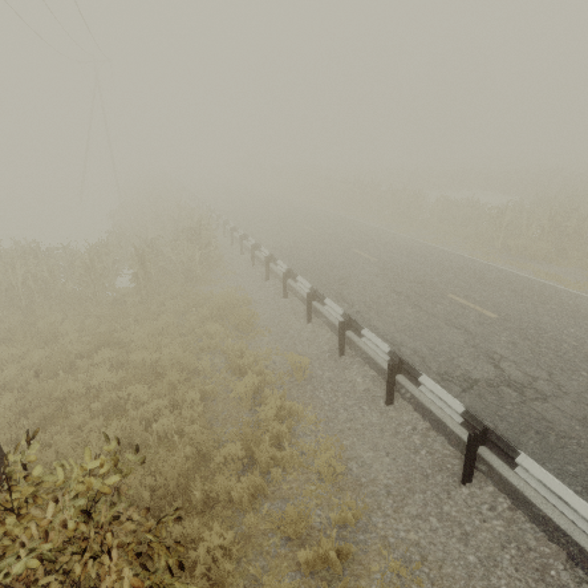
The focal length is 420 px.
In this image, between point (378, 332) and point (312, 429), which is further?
point (378, 332)

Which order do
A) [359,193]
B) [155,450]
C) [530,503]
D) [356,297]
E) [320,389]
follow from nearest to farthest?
1. [530,503]
2. [155,450]
3. [320,389]
4. [356,297]
5. [359,193]

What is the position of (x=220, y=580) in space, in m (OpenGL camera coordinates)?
(-0.87, -3.38, -4.91)

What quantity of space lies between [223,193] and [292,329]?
3064cm

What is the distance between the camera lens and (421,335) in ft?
33.4

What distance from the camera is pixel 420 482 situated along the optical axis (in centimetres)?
618

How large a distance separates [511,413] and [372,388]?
2.38 meters

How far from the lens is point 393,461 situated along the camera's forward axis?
21.6 feet

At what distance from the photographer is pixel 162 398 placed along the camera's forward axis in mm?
8039

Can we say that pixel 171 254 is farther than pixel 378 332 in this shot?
Yes

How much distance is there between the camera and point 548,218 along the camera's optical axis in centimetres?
1706

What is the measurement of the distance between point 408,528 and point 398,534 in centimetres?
16

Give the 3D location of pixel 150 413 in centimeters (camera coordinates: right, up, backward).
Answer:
(-258, -214, -741)

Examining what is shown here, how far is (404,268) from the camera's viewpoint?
15.1m

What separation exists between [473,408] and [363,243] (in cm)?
1201

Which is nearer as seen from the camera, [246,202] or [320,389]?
[320,389]

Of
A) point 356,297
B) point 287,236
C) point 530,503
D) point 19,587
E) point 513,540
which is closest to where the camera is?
point 19,587

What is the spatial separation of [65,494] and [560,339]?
10066 mm

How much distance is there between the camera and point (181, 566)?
11.1 feet

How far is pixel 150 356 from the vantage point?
9.06 meters

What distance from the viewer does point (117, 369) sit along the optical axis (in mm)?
9533

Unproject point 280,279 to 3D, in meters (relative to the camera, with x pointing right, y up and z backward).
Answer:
(-0.51, 0.51, -14.90)
